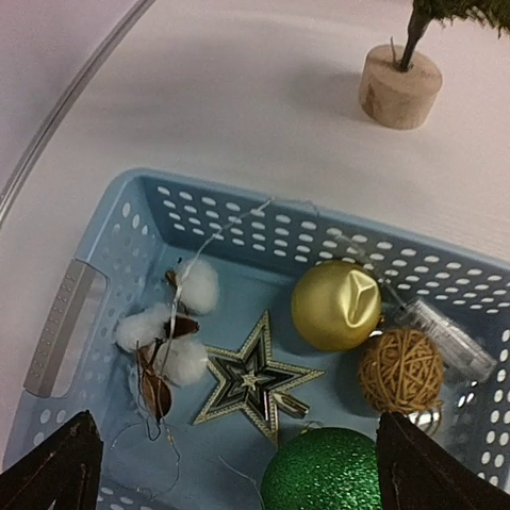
The lateral correction needed for the twine ball at 400,371 is to the right.
Among the green glitter ball at 324,471 and the cotton ornament, the end effector's fingertips are closer to the green glitter ball.
Measured against the claw, the gold ball at 335,306 lies right.
The lateral and vertical move bringing the gripper in line with the basket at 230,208 is 1 cm left and 2 cm up.
Along where the gripper points, the separation between its tips and the gold ball at 335,306 is 11 cm.
The gold star lies roughly 14 cm from the fingertips.
